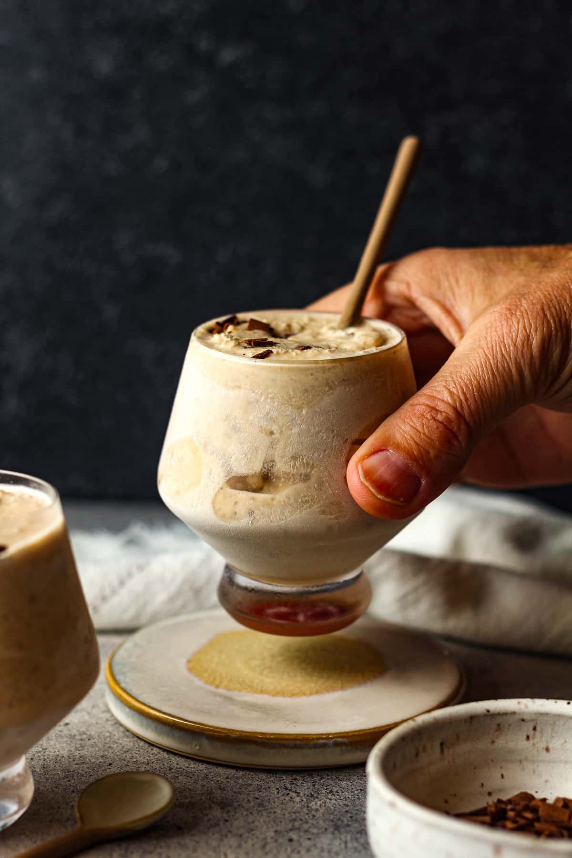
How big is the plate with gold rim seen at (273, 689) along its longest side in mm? Around 139 mm.
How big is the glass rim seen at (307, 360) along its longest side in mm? Around 78 mm.
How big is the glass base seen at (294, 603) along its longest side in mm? Around 58 mm.
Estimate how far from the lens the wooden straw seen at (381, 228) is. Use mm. Around 651 mm.
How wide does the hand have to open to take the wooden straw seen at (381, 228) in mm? Around 7 mm.
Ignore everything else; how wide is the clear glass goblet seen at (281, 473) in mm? Around 90 mm.
